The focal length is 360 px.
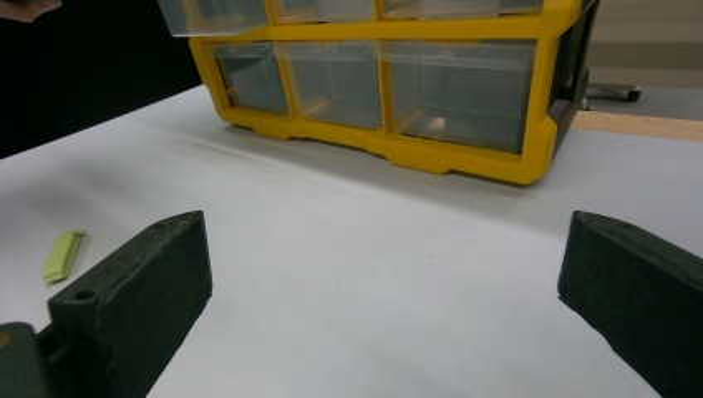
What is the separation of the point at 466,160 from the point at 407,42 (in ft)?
0.331

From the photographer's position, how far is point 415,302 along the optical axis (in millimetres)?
201

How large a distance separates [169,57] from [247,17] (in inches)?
32.69

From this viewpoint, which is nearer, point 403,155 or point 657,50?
point 403,155

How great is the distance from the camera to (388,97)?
312mm

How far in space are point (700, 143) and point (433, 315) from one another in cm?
28.2

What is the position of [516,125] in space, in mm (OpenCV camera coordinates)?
(120, -53, 261)

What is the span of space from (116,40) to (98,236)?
836 mm

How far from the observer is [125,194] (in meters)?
0.358

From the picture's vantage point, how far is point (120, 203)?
347mm

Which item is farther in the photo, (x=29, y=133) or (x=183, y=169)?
(x=29, y=133)

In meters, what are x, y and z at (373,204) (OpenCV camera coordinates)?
(0.018, 0.005, 0.284)

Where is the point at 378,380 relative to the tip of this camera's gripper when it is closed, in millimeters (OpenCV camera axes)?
(4, 78, 54)

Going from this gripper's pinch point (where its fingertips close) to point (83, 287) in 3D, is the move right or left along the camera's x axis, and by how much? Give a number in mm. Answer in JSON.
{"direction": "left", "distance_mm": 54}

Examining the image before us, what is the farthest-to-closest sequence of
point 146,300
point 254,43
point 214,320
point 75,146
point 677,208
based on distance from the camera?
point 75,146 > point 254,43 > point 677,208 > point 214,320 > point 146,300

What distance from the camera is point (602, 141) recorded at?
315mm

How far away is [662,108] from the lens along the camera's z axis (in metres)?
1.517

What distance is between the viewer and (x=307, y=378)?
173mm

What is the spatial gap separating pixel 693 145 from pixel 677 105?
5.573ft

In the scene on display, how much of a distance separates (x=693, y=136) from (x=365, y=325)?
0.326 meters

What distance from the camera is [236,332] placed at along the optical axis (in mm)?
202

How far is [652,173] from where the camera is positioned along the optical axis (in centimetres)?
26.8

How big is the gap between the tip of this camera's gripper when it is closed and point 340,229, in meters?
0.154

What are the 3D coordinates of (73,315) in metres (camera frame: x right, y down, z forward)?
(-0.044, 0.019, 0.056)

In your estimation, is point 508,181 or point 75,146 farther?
point 75,146

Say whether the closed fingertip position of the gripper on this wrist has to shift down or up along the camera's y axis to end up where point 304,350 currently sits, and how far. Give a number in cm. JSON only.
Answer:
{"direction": "down", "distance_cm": 7.2}

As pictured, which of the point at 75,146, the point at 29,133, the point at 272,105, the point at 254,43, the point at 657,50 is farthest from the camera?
the point at 657,50
